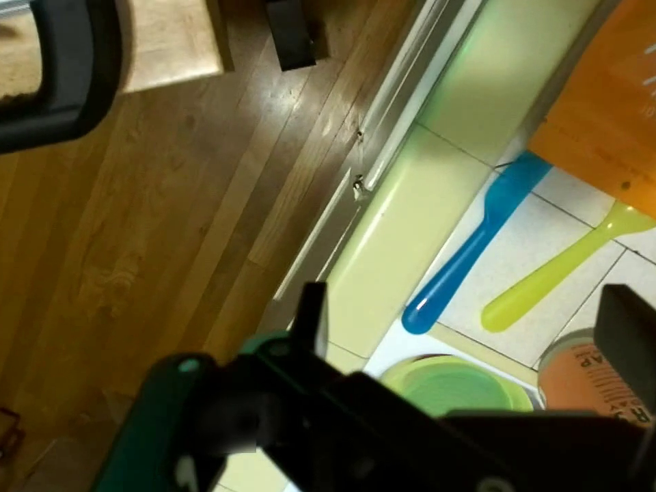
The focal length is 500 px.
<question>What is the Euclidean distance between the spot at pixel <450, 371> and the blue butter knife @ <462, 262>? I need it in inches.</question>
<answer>About 8 inches apart.</answer>
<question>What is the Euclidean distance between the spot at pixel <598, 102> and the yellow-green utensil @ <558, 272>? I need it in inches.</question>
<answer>About 5 inches apart.</answer>
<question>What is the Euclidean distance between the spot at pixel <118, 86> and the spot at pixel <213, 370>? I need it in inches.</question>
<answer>About 11 inches apart.</answer>
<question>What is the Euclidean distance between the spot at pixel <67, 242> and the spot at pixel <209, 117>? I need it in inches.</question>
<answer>About 20 inches apart.</answer>
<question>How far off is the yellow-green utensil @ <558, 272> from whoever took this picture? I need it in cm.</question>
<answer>The camera is 33 centimeters from the yellow-green utensil @ <558, 272>.</answer>
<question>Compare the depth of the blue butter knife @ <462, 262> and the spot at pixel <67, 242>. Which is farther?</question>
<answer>I'd go with the spot at pixel <67, 242>.</answer>
